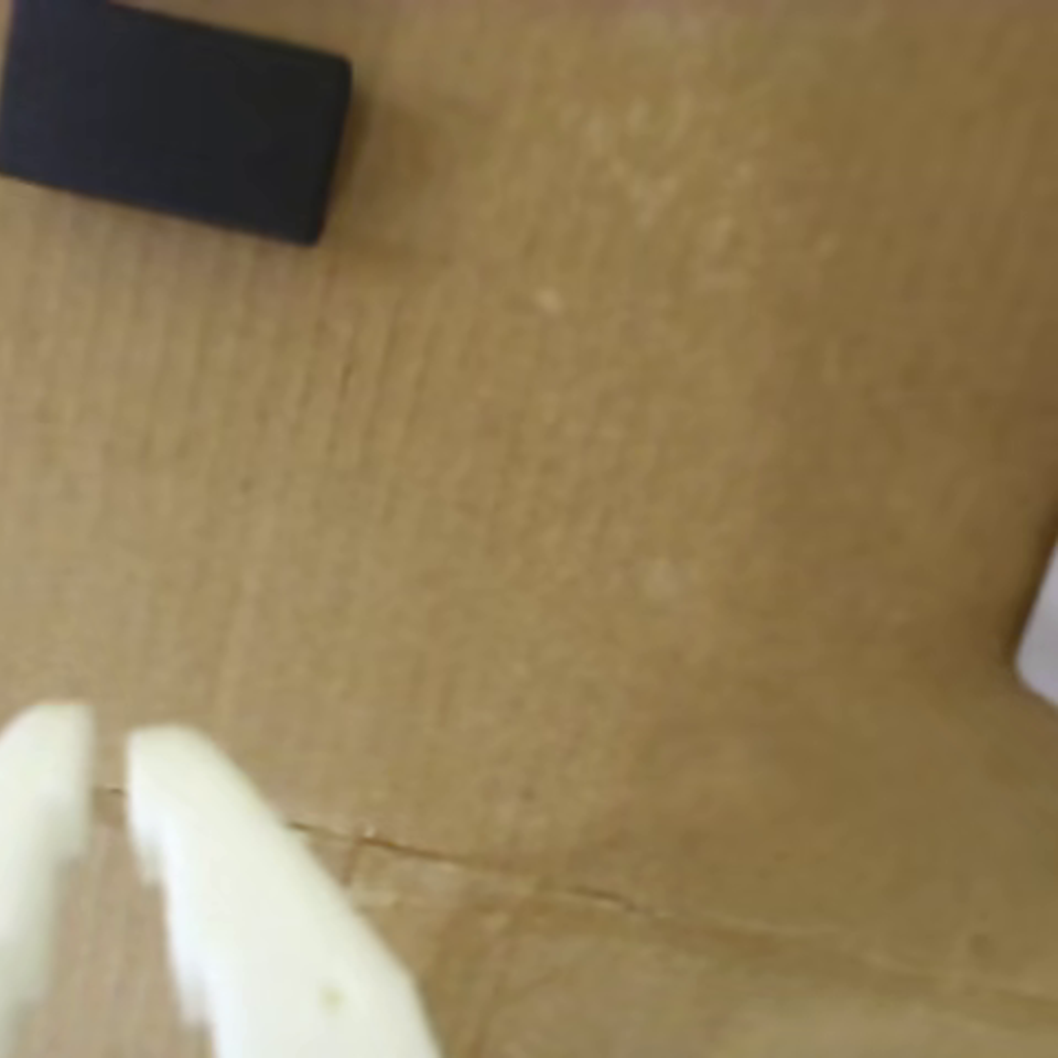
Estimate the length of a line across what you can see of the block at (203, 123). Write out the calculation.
Actual size ~ 3.5 cm
Endpoints: (0, 76), (338, 154)
Apparent size = sqrt((338 - 0)**2 + (154 - 76)**2) = 347 px
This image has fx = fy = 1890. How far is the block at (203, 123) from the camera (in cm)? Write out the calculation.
Distance = focal length * actual size / apparent size = 1890 * 3.5 / 347 = 19.1 cm
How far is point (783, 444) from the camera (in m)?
0.217
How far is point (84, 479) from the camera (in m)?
0.214
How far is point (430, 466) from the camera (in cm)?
21.5
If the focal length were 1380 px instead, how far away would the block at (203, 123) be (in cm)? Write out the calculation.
Distance = focal length * actual size / apparent size = 1380 * 3.5 / 347 = 13.9 cm
